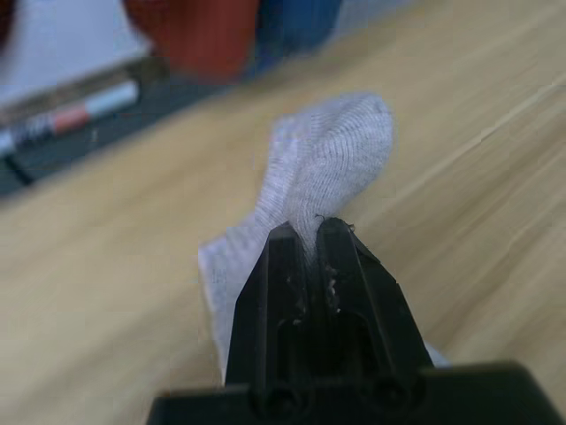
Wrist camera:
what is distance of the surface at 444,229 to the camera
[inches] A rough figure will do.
The surface at 444,229 sits about 7 inches away.

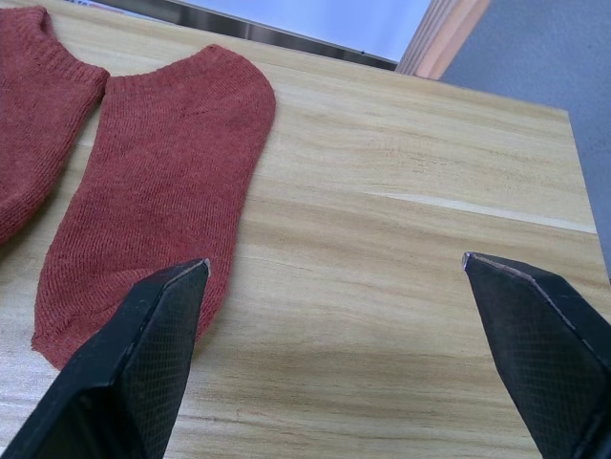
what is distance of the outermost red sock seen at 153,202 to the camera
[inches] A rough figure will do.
The outermost red sock seen at 153,202 sits about 7 inches away.

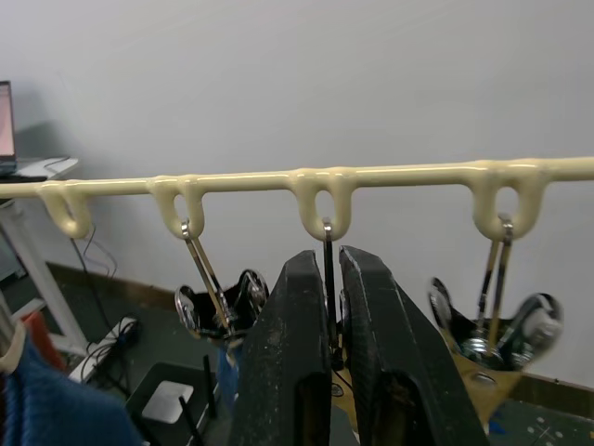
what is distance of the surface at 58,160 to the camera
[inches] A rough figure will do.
The surface at 58,160 sits about 41 inches away.

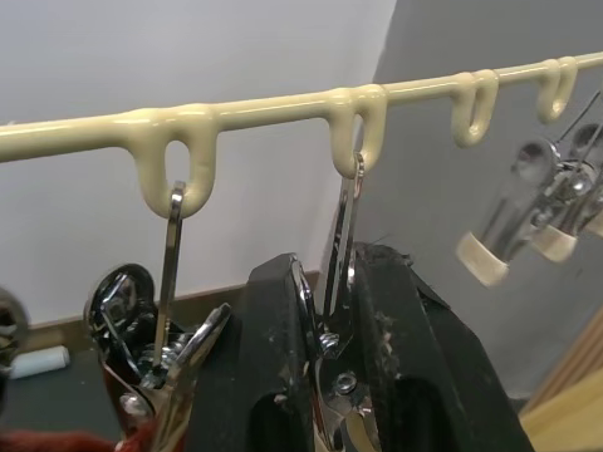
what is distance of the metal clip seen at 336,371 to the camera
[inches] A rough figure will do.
The metal clip seen at 336,371 sits about 4 inches away.

